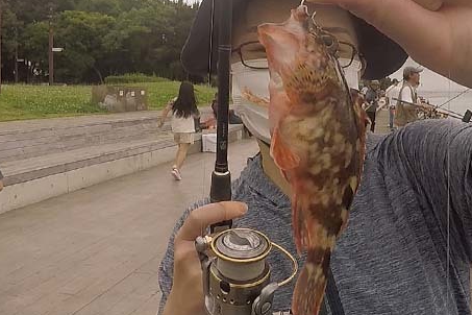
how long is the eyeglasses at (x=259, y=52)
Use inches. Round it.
6 inches

